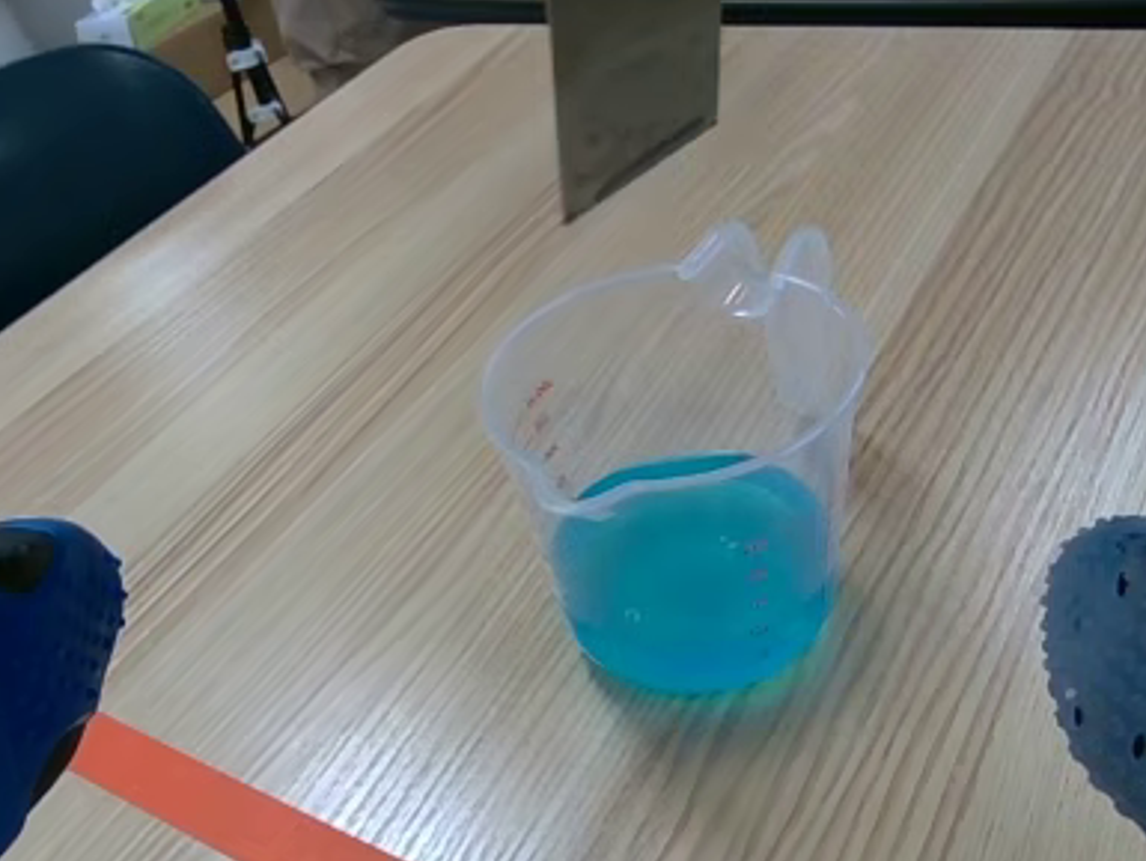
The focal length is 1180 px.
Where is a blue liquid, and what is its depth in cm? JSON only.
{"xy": [698, 588], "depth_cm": 28.1}
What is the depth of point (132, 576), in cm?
40.6
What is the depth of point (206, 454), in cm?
45.4
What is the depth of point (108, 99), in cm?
65.8
